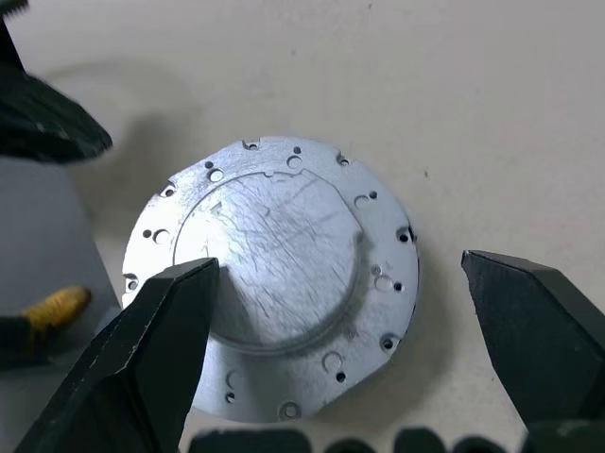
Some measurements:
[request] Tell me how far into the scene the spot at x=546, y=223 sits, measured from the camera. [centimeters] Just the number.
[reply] 15.3
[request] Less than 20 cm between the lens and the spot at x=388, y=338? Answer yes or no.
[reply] Yes.
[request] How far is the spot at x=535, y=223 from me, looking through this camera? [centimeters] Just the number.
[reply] 15.4
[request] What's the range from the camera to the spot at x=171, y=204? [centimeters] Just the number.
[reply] 11.8
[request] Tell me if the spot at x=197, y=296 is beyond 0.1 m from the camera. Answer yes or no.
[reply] No.
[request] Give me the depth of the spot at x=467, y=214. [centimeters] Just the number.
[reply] 16.0
